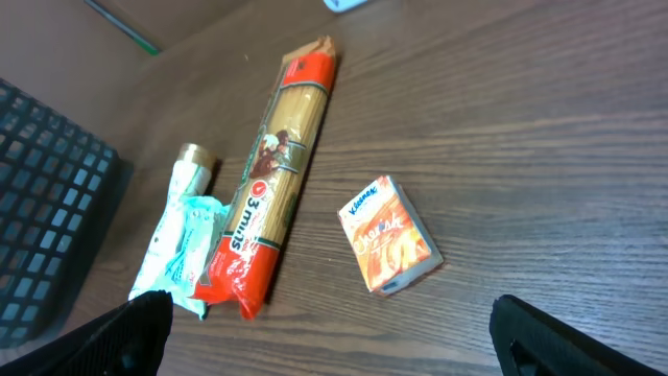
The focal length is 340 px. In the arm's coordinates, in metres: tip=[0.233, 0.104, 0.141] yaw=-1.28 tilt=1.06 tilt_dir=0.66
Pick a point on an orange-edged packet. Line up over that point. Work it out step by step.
Orange-edged packet: at (395, 251)
Where the gripper would land: (466, 348)
Gap right in the picture ≈ -0.031 m
Gap up in the picture ≈ 0.060 m
Picture right, in the arm's axes = (cos(yaw), sin(yaw)) = (cos(-1.28), sin(-1.28)) = (0.287, -0.958)
Picture up, in the arm's axes = (-sin(yaw), cos(yaw)) = (0.958, 0.287)
Move = gap right × picture right + gap up × picture up = -0.031 × (0.287, -0.958) + 0.060 × (0.958, 0.287) = (0.049, 0.047) m
Target = tip + move = (0.233, 0.104) + (0.049, 0.047) = (0.282, 0.151) m
Length of the move = √(0.049² + 0.047²) = 0.068 m
Already lined up (within 0.02 m)? 0.068 ≥ 0.02, so no
